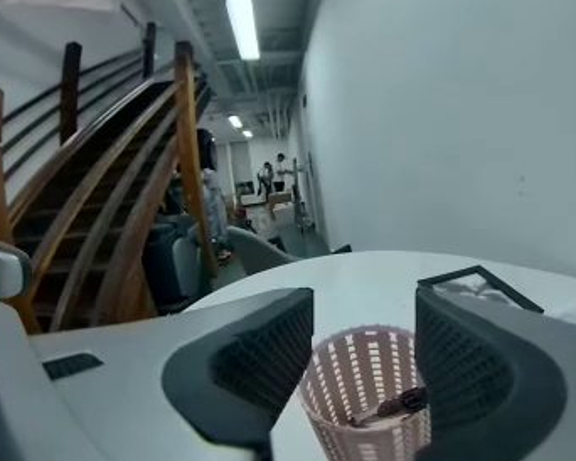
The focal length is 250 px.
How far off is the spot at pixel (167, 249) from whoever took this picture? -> That's 200.6cm.
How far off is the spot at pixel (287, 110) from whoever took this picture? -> That's 399.5cm.
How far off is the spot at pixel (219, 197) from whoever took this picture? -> That's 356.5cm.
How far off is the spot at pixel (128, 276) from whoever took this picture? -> That's 159.6cm.
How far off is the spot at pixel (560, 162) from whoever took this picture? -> That's 23.6cm.
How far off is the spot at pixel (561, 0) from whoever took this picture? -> That's 12.3cm.
